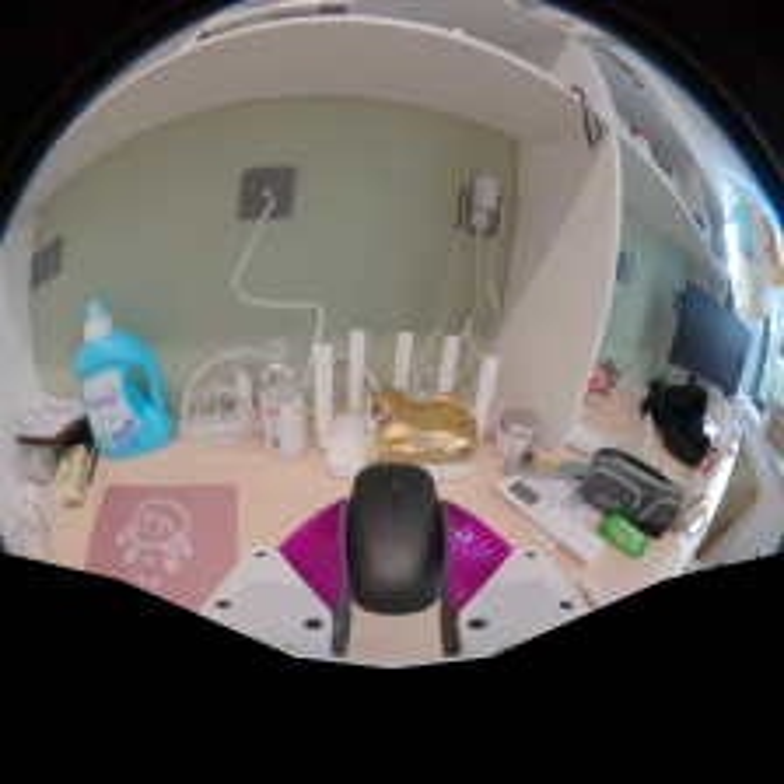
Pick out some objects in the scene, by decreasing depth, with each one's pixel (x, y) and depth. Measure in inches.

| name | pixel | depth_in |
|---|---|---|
| glass jar | [512, 439] | 18.8 |
| white wifi router | [348, 439] | 18.5 |
| white power adapter | [484, 187] | 17.0 |
| gold foil package | [435, 432] | 16.5 |
| clear plastic bottle | [281, 400] | 16.1 |
| white remote control | [516, 491] | 16.0 |
| green packet | [617, 530] | 12.7 |

